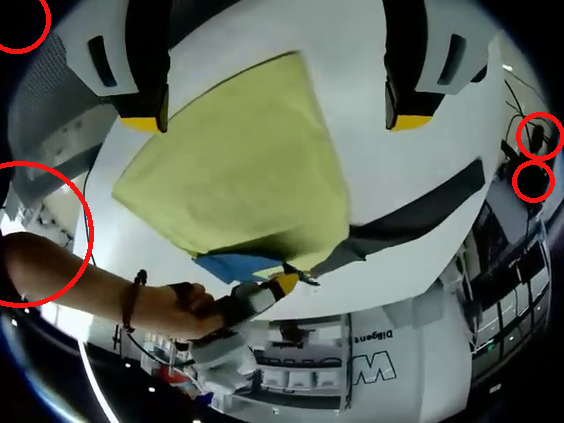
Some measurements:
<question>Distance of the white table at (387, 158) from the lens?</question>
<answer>approx. 19.0 cm</answer>
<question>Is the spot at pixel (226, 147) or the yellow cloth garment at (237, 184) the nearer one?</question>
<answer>the spot at pixel (226, 147)</answer>
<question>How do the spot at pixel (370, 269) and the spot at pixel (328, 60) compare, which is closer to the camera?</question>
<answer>the spot at pixel (328, 60)</answer>
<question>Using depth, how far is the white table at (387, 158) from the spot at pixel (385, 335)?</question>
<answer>approx. 261.4 cm</answer>
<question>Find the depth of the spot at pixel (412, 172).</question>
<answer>approx. 20.0 cm</answer>
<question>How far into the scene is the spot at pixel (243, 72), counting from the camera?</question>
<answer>approx. 13.1 cm</answer>
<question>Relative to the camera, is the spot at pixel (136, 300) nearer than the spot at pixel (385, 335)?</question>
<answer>yes</answer>
